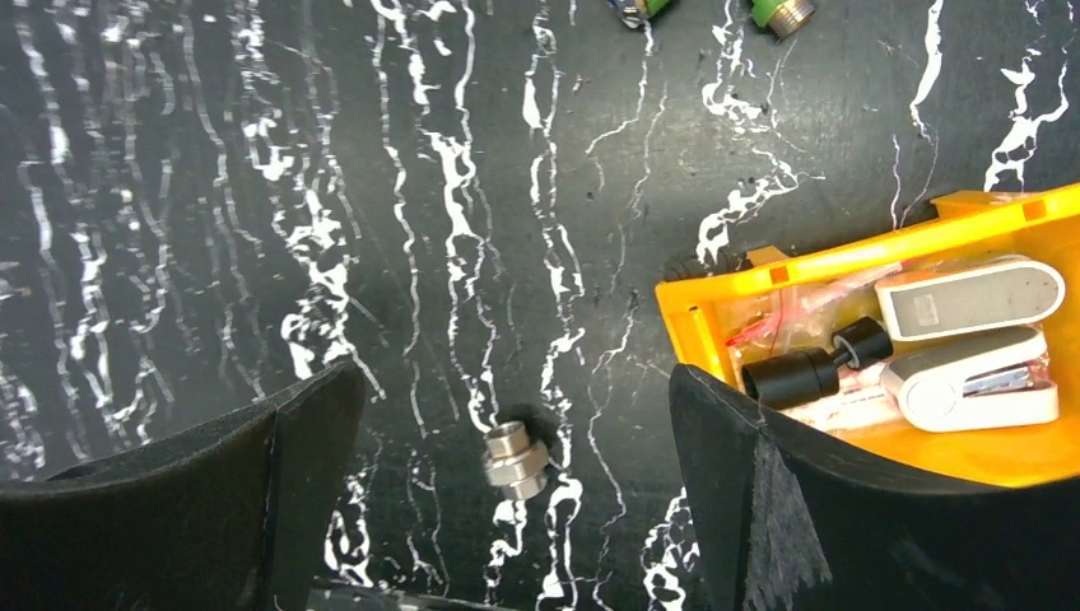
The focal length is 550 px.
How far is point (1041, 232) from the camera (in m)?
0.230
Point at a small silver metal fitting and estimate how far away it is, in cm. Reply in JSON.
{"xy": [515, 458], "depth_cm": 32.4}
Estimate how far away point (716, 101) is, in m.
0.288
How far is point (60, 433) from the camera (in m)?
0.479
